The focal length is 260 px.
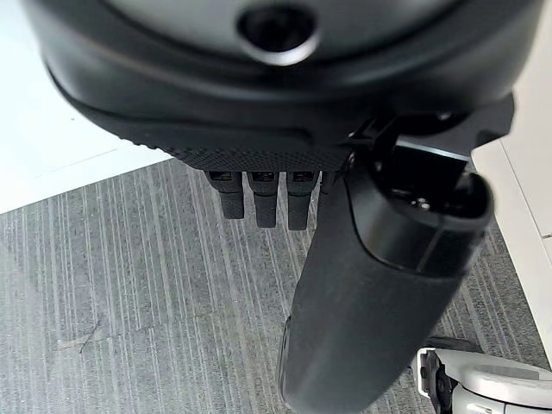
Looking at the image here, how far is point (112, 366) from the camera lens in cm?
57.6

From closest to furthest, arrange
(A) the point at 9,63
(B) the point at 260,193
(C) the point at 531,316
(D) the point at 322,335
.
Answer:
(D) the point at 322,335
(B) the point at 260,193
(A) the point at 9,63
(C) the point at 531,316

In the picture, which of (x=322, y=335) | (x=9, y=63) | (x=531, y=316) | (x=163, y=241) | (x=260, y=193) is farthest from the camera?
(x=163, y=241)

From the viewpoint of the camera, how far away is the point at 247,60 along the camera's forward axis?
4.7 cm

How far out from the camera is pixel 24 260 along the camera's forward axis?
26.28 inches

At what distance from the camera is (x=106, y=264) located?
0.622 meters

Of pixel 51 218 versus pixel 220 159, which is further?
pixel 51 218

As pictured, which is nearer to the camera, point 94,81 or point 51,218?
point 94,81

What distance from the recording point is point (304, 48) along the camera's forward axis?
0.045m

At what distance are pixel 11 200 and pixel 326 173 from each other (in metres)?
0.959

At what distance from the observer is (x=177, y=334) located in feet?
1.852

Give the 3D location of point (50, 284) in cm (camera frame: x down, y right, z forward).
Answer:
(16.4, -59.1, 64.1)

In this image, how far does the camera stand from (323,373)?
7.7cm

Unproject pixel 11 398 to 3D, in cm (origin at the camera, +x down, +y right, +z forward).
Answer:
(44.0, -67.8, 60.9)

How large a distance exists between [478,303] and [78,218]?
0.914m

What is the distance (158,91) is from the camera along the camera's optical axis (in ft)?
0.162

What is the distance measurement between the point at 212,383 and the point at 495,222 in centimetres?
64.5

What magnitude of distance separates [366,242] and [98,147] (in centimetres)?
69.9

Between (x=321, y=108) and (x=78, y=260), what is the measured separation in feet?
2.610

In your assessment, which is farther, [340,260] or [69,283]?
[69,283]

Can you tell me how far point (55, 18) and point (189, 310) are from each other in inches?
23.76

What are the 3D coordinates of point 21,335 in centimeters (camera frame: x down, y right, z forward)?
(29.1, -66.4, 63.3)

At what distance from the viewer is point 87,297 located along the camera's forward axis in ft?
2.019
